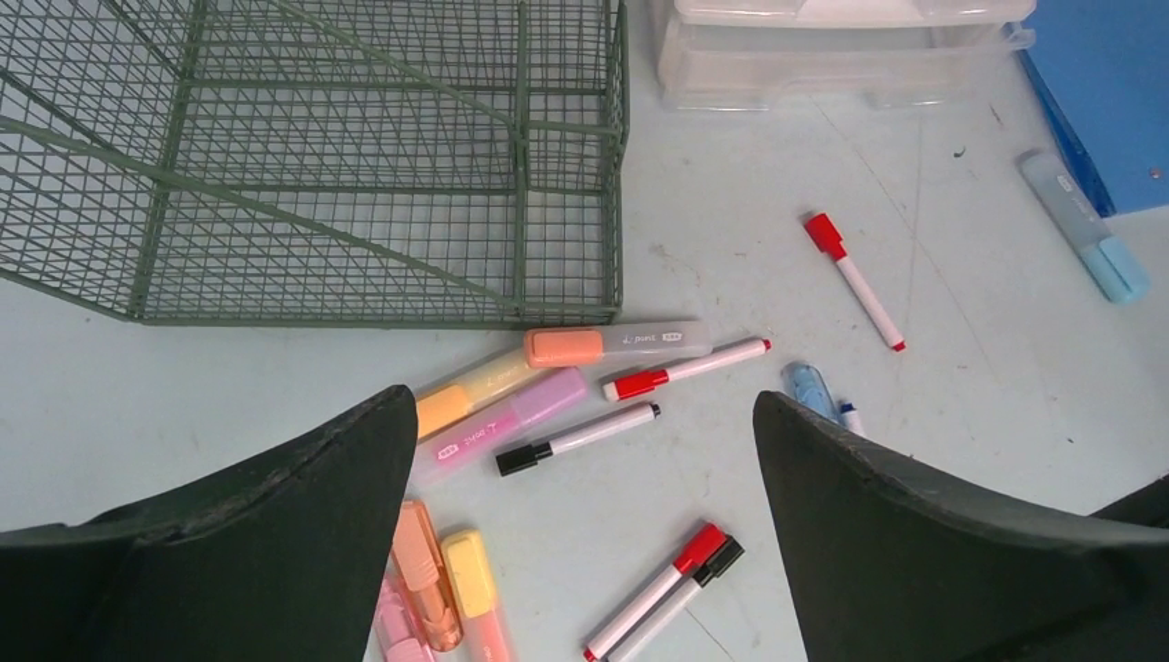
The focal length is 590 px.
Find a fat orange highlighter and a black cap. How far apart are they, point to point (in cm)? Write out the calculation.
Fat orange highlighter: at (655, 341), depth ≈ 36.8 cm
Black cap: at (521, 458), depth ≈ 35.4 cm
Offset across the image ≈ 10.7 cm
Depth offset = 36.8 − 35.4 = 1.4 cm
Total distance = √(offset across the image² + depth offset²) = √(10.7² + 1.4²) = 10.8 cm
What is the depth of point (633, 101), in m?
0.429
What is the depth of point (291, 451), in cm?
10.2
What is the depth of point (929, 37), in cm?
39.9
